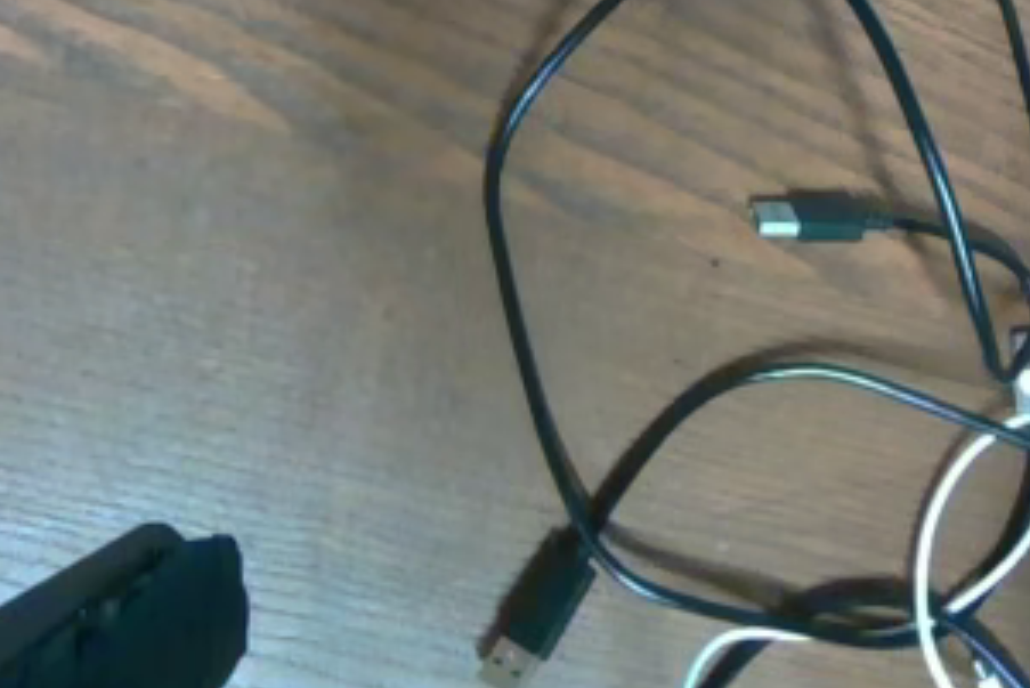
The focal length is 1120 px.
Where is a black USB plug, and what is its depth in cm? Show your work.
Position in the image: (549, 593)
Edge pixels: (493, 687), (581, 536)
Size in pixels = √((581 − 493)² + (687 − 536)²) = 175 px
Real size ≈ 4.6 cm
Depth = focal length × real size / size in pixels = 1120 × 4.6 / 175 = 29.4 cm
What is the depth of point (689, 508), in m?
0.323
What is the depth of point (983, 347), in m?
0.357
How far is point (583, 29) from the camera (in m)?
0.330
